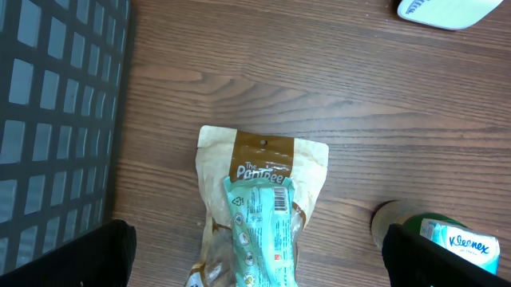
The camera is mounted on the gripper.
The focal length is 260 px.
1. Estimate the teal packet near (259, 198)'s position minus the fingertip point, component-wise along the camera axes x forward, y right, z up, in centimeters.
(17.0, 0.4, -2.2)
